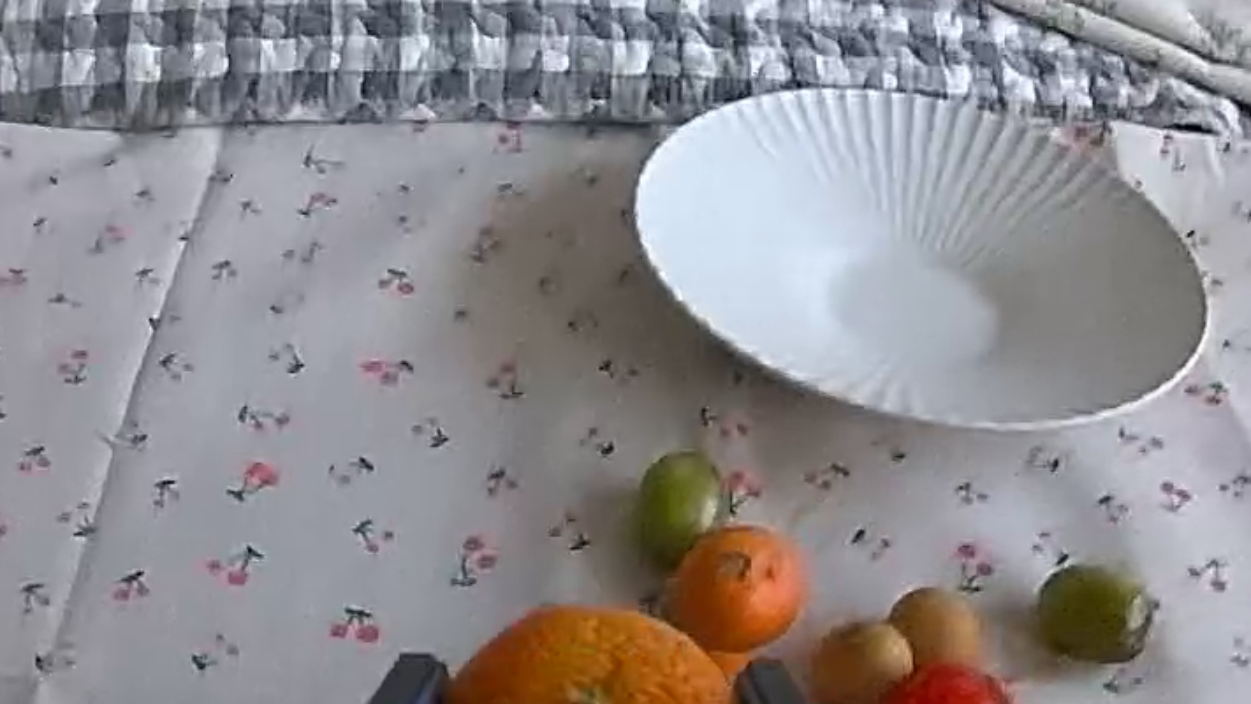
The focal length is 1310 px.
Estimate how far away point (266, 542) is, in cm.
38.1
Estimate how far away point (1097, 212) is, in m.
0.493
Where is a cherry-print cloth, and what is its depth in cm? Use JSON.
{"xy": [46, 465], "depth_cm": 39.7}
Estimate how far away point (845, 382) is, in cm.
42.5
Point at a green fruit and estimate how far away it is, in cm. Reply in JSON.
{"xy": [674, 504], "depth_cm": 37.3}
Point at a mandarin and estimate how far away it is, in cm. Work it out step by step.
Pixel: (734, 586)
Opposite edges: (686, 550), (792, 629)
Apparent span = √((792 - 686)² + (629 - 550)²) = 132 px
Physical span ≈ 3.6 cm
Distance from the camera = focal length · physical span / apparent span = 1310 · 3.6 / 132 = 35.7 cm
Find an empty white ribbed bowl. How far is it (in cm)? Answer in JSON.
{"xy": [789, 185], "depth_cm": 50.8}
